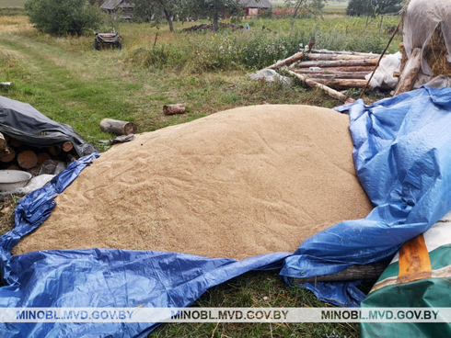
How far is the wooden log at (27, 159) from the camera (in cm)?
412.9
